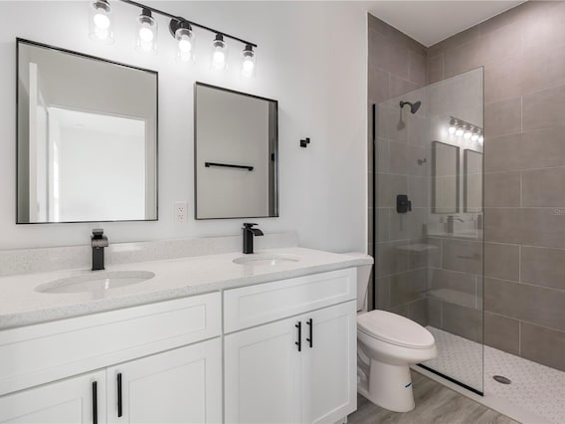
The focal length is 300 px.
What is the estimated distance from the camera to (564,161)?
214 centimetres

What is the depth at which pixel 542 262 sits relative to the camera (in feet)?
7.37

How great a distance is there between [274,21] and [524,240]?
2406 millimetres

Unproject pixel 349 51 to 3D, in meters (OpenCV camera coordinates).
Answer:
(0.51, -1.23, 2.32)

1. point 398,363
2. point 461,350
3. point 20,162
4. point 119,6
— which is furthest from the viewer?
point 461,350

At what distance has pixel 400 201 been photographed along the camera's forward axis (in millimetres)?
2376

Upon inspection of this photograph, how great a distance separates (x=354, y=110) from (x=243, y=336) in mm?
1879

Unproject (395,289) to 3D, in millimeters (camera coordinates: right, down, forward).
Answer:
(899, 616, 2428)

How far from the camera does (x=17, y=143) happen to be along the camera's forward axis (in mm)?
1185

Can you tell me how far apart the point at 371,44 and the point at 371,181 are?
110cm

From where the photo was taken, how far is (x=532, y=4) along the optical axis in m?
2.29

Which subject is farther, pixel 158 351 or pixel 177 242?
pixel 177 242

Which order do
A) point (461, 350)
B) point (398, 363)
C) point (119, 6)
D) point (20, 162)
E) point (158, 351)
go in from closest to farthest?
point (158, 351)
point (20, 162)
point (119, 6)
point (398, 363)
point (461, 350)

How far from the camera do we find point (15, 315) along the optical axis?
761 mm

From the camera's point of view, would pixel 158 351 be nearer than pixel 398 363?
Yes

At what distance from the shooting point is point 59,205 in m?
1.27

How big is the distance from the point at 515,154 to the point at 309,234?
5.67 feet

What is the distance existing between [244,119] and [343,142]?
0.85 meters

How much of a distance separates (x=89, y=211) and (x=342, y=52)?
2032 mm

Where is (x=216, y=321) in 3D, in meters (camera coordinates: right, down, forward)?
(-0.25, 0.41, 1.11)

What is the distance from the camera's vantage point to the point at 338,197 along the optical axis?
2.25 metres

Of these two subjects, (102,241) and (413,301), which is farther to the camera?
(413,301)

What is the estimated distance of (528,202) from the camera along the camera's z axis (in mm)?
2301
